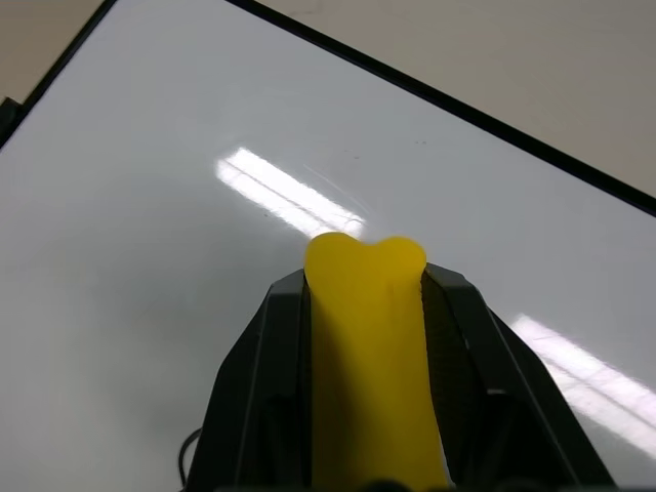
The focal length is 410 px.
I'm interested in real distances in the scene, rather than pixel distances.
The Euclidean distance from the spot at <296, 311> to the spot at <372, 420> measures 2.9 centimeters.
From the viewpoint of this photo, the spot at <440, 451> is 8.3 centimeters away.
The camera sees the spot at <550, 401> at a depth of 6.2 centimeters.
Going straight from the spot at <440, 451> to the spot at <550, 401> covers 3.0 centimeters.
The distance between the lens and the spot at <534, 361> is 6.7 centimeters.
